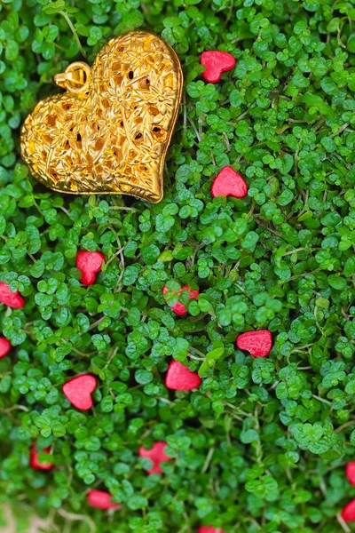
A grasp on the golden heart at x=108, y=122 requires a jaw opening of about 4.4cm.
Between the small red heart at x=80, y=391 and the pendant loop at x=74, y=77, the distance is 7.8cm.
